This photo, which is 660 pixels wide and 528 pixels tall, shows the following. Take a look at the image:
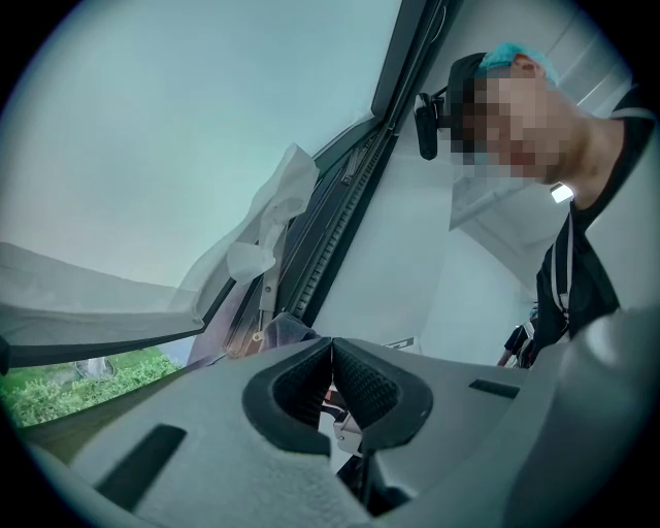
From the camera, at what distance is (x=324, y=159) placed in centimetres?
33.4

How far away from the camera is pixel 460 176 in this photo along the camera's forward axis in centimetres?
67.0

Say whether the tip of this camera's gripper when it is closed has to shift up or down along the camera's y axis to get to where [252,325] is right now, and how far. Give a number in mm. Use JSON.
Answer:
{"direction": "down", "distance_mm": 75}

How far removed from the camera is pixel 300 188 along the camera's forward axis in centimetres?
27.5

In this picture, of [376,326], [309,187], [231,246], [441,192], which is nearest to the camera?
[231,246]

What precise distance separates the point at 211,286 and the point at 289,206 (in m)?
0.209

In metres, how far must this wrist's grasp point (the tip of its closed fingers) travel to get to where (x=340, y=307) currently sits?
0.229

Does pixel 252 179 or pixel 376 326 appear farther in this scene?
pixel 376 326

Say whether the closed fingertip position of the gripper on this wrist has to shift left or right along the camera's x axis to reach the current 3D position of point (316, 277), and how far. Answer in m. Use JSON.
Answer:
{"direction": "left", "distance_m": 0.034}

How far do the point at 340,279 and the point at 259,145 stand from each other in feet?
0.978

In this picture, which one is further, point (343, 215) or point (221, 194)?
point (343, 215)

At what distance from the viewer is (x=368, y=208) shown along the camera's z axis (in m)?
0.391

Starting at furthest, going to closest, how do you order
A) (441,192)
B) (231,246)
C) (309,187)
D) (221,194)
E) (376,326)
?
(441,192)
(376,326)
(309,187)
(231,246)
(221,194)

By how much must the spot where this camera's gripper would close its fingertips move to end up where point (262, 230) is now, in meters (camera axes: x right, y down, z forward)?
(-0.127, -0.111, 0.151)

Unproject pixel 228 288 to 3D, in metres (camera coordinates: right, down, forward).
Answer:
(-0.188, 0.048, 0.257)

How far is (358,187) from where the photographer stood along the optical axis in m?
0.332

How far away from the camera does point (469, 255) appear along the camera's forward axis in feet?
4.700

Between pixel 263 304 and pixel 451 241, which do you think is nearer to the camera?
pixel 263 304

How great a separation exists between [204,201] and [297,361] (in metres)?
0.225

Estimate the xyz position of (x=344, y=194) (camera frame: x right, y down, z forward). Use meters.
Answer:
(0.035, -0.156, 0.338)

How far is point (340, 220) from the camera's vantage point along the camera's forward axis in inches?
12.39

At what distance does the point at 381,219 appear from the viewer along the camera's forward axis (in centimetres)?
38.8

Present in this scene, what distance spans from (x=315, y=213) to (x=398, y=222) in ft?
0.733

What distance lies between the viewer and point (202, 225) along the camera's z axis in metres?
0.185

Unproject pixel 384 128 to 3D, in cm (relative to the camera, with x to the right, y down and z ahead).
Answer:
(17.3, -42.9, 39.0)

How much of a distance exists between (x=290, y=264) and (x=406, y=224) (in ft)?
1.045

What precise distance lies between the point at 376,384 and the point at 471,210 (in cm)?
129.5
